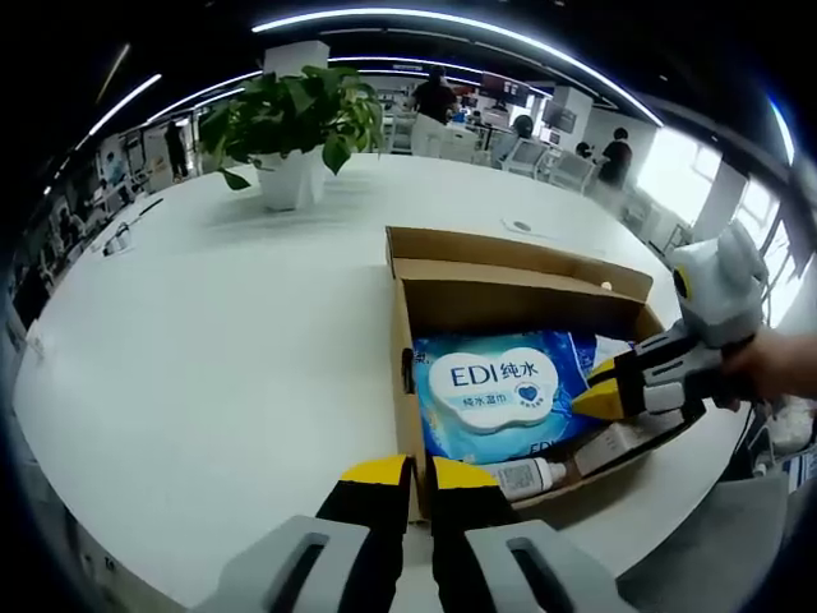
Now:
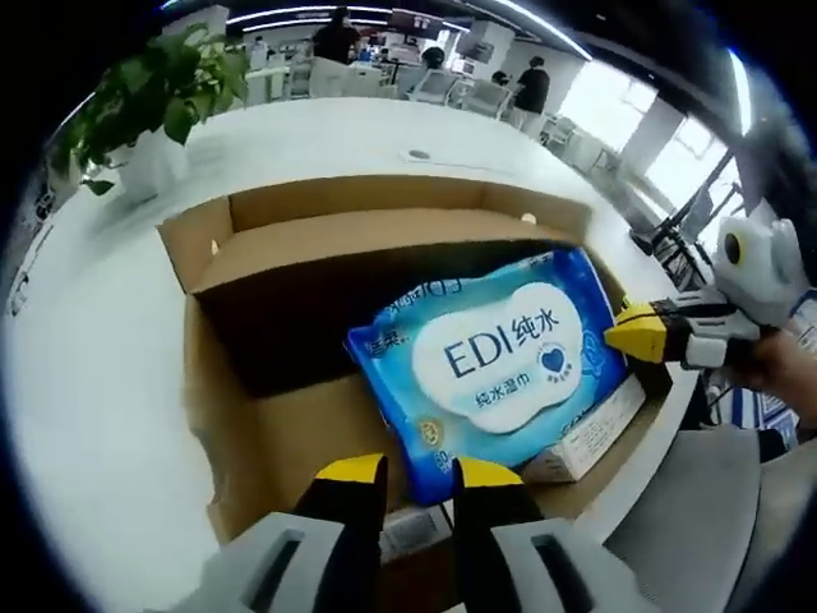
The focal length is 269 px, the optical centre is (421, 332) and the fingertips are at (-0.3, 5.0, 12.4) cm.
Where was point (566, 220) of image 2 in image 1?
[634, 288]
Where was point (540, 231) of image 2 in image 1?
[614, 294]
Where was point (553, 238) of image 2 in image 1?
[624, 298]
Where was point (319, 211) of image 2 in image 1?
[451, 257]
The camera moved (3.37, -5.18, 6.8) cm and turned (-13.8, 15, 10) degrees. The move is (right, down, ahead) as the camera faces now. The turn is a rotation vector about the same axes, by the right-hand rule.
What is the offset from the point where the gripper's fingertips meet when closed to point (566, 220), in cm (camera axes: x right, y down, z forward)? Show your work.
Same point in image 1: (634, 288)
Lens distortion: too large to triangulate
Depth ≈ 22.2 cm
Right of the camera ≈ 14.3 cm
Down from the camera ≈ -11.2 cm
Offset = (right, down, depth) - fingertips = (14.3, -11.2, 22.2) - (-0.3, 5.0, 12.4) = (14.6, -16.2, 9.8) cm
Between the fingers? no
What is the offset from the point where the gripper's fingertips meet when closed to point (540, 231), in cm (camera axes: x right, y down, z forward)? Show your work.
Same point in image 1: (614, 294)
Lens distortion: too large to triangulate
Depth ≈ 20.7 cm
Right of the camera ≈ 10.4 cm
Down from the camera ≈ -8.8 cm
Offset = (right, down, depth) - fingertips = (10.4, -8.8, 20.7) - (-0.3, 5.0, 12.4) = (10.7, -13.8, 8.3) cm
Between the fingers? no
